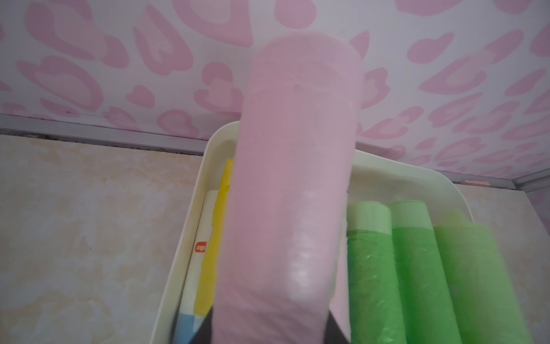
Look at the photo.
> Between pixel column 406, row 79 and pixel column 372, row 18, what's closest to the camera?
It's pixel column 372, row 18.
> Does pixel column 494, row 27 lie beyond 0.08 m of the camera? Write 1 for yes and 0 for no.
1
> Pixel column 413, row 153 and pixel column 367, row 219: which is further from the camera?
Pixel column 413, row 153 is more distant.
> distance pixel column 124, row 259 and pixel column 413, row 153
Close to 0.477 m.
> Depth to pixel column 62, row 236, please.
It's about 0.210 m away.
> What's the straight distance from pixel column 367, row 219 over to pixel column 62, row 236?
Just about 0.320 m.
> So how far away from us is pixel column 124, row 259 in this picture?
0.215 m.
